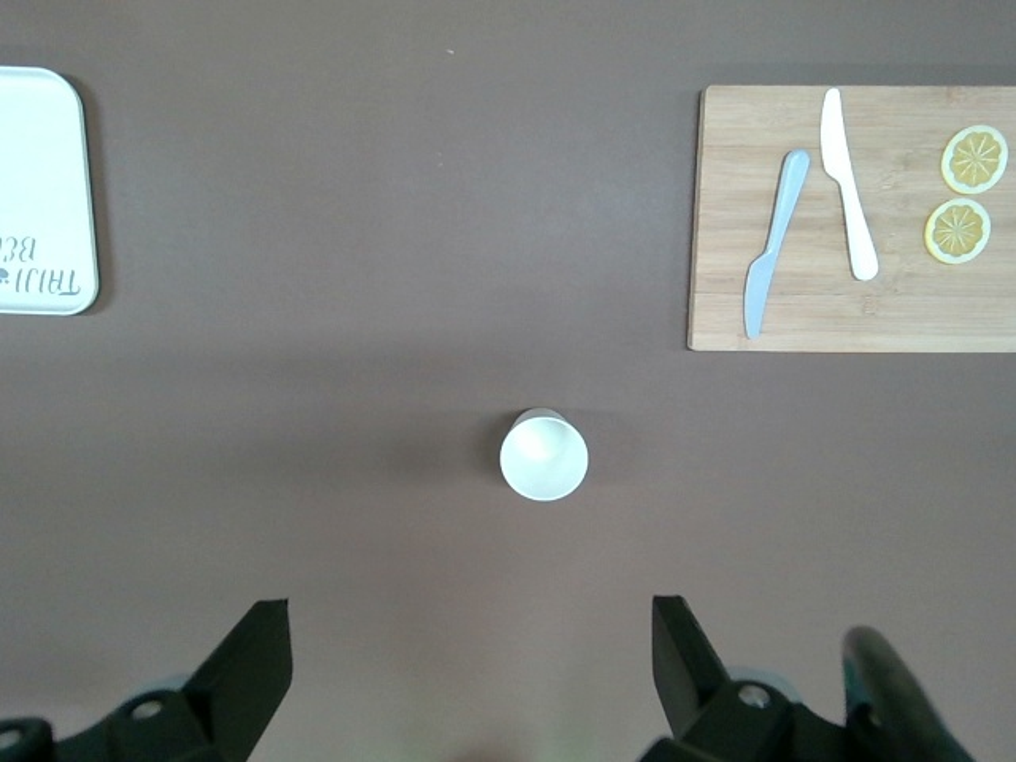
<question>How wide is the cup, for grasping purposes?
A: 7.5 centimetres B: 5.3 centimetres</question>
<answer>A</answer>
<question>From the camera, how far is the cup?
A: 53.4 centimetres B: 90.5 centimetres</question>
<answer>A</answer>
